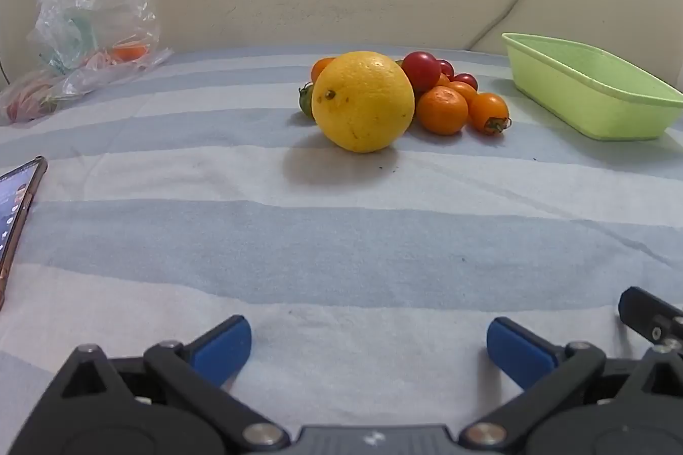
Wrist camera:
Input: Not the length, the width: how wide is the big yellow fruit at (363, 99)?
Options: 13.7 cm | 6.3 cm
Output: 6.3 cm
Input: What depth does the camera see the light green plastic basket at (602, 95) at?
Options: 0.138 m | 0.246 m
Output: 0.246 m
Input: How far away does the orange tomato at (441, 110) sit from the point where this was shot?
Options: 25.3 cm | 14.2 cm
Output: 25.3 cm
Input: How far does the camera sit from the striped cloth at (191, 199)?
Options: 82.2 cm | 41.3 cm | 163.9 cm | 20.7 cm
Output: 20.7 cm
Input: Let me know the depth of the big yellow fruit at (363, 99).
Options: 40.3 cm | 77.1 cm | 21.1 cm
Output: 21.1 cm
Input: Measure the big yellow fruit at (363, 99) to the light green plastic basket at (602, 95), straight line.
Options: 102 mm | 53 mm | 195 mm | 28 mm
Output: 195 mm
